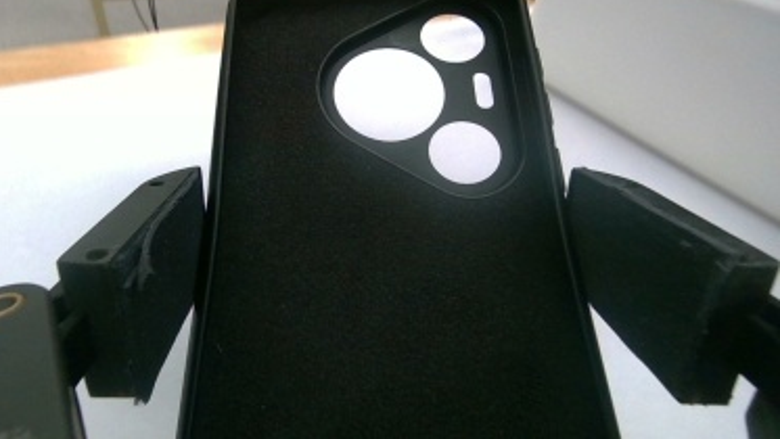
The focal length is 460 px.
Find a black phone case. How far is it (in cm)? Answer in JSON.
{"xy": [394, 325], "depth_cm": 8.2}
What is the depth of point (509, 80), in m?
0.10
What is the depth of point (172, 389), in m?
0.15
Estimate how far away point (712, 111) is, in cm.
24.4
